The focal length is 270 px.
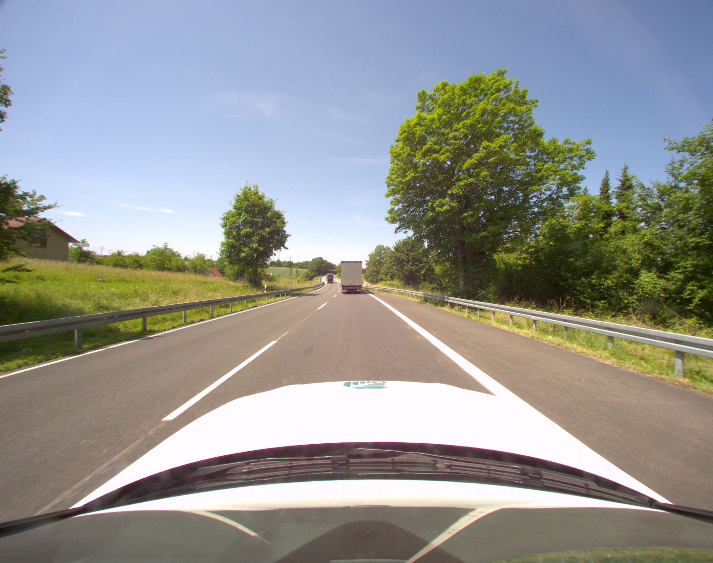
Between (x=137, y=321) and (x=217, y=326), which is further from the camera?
(x=137, y=321)

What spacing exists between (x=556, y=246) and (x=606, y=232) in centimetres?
312

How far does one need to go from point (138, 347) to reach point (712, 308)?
60.5ft

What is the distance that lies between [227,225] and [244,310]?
657 inches

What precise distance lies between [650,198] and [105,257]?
88.5m

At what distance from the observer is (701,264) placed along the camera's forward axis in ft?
31.7

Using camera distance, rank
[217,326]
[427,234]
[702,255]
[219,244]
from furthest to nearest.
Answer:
1. [219,244]
2. [427,234]
3. [702,255]
4. [217,326]

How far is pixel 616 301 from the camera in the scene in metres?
13.8

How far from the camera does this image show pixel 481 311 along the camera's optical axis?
590 inches

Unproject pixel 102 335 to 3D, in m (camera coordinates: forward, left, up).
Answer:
(7.79, 7.56, -1.61)

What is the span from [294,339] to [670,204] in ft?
55.2

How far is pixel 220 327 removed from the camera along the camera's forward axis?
28.3 ft

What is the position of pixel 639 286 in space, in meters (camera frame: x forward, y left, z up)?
(11.23, -11.70, -0.25)

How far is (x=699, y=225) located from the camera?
34.7 ft

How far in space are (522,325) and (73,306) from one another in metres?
16.6

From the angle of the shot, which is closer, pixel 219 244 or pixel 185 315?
pixel 185 315

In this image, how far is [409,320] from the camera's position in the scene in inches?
380

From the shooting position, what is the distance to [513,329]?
354 inches

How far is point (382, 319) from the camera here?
9913mm

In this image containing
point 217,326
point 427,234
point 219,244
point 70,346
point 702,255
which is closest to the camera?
point 70,346

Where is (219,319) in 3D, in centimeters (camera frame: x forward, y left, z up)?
(992, 527, -146)

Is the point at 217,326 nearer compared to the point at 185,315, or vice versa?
the point at 217,326

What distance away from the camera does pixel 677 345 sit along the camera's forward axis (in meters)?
4.85
